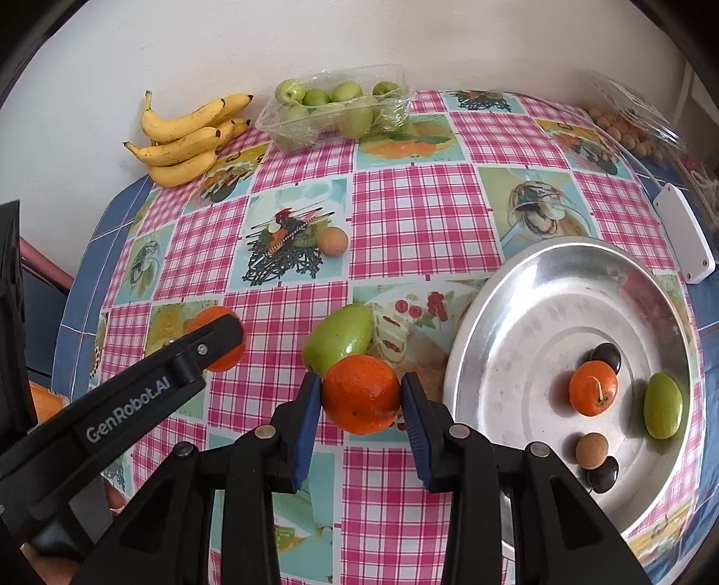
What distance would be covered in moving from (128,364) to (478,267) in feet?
1.285

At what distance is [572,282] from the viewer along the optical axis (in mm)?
169

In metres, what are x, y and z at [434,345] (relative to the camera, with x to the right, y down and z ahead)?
(0.053, 0.025, 0.186)

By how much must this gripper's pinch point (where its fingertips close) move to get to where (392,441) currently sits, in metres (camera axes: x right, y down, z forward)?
(0.022, 0.052, 0.039)

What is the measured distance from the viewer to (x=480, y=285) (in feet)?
0.635

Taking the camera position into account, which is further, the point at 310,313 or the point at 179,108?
the point at 179,108

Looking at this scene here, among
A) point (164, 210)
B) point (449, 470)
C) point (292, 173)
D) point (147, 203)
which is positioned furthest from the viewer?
point (147, 203)

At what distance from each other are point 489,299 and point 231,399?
208mm

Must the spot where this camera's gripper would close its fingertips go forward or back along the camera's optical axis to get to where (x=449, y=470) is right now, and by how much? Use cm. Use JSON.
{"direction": "back", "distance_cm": 6.7}

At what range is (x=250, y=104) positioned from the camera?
0.333 m

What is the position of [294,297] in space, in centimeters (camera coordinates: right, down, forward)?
(-5.3, -1.0, 22.4)

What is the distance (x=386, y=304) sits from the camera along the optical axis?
20.5cm

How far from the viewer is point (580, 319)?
0.535ft

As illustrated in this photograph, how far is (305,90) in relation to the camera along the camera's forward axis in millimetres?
288

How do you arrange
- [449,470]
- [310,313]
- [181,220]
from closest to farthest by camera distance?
[449,470]
[310,313]
[181,220]

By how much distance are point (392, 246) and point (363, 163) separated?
4.46 inches

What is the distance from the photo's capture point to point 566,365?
0.157 m

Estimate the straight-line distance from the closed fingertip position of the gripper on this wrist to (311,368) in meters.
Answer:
0.053

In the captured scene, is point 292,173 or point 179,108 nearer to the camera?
point 292,173

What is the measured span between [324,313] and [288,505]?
0.153m

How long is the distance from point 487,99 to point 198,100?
0.461 metres

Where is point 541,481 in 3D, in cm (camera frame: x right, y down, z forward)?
(4.7, 4.4, 4.8)

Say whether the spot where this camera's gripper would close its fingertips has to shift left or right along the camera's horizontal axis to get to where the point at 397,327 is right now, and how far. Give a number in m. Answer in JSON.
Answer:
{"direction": "right", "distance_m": 0.027}

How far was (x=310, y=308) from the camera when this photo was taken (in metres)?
0.217

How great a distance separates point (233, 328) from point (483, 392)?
160 mm

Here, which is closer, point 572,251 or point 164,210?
point 572,251

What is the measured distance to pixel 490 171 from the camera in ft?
0.748
